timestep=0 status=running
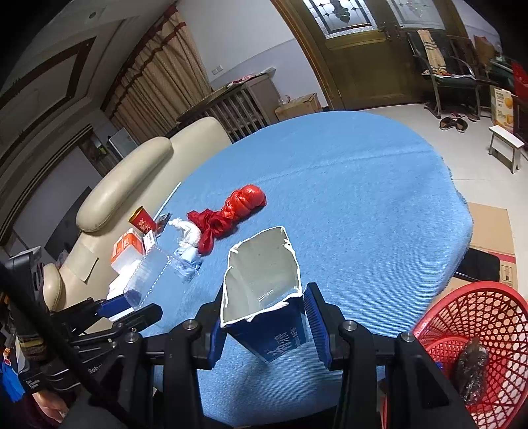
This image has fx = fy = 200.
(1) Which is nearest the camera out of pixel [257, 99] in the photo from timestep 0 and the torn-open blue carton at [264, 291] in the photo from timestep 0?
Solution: torn-open blue carton at [264, 291] in the photo from timestep 0
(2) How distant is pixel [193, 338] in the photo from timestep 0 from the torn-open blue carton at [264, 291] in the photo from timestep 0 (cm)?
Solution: 7
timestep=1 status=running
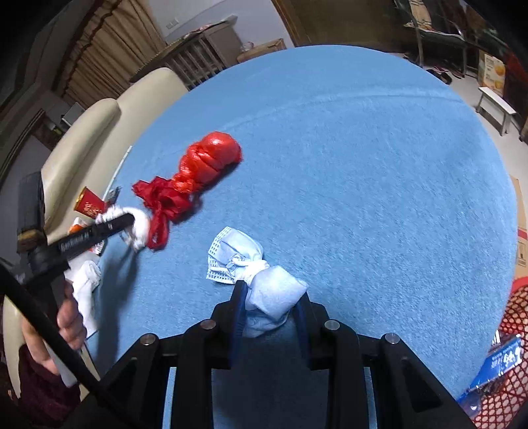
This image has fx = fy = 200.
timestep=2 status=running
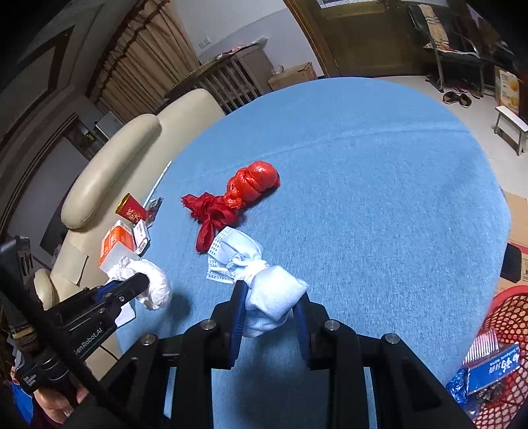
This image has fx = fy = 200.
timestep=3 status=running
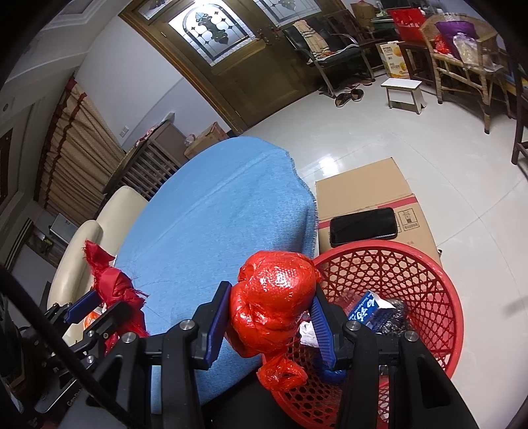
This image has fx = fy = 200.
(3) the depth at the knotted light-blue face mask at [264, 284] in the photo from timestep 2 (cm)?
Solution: 11
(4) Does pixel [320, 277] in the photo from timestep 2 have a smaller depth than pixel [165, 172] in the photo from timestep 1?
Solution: Yes
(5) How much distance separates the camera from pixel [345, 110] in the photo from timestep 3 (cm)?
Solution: 150
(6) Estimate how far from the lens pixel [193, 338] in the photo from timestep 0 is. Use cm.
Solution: 7
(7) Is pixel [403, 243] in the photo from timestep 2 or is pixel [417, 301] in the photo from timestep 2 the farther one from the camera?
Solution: pixel [403, 243] in the photo from timestep 2
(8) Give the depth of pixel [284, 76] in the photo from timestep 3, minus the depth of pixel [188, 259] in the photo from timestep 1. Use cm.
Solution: 181
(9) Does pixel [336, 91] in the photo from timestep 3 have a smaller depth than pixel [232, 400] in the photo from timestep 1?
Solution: No
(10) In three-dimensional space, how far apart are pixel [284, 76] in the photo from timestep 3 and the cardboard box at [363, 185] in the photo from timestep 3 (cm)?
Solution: 243
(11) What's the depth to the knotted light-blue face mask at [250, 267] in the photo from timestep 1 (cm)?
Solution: 13
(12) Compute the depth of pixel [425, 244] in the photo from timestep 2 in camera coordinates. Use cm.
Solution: 15
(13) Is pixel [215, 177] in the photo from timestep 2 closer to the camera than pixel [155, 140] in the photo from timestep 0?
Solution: Yes
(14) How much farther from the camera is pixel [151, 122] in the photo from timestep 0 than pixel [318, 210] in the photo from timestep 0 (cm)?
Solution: 274
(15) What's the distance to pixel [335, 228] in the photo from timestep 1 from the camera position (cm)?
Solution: 15
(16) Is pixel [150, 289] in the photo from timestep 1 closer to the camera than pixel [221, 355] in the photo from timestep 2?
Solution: No
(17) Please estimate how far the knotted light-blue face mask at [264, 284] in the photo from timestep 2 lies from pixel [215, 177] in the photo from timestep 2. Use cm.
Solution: 35
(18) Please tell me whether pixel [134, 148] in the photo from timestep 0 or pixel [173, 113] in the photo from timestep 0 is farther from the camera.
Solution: pixel [134, 148] in the photo from timestep 0
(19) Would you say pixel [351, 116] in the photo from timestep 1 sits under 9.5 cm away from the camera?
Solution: No
